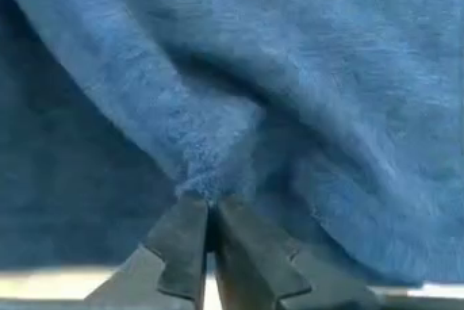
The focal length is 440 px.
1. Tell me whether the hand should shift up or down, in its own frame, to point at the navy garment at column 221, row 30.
Up
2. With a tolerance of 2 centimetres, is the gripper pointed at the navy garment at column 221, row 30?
No
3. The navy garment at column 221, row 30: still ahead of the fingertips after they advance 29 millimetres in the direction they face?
Yes
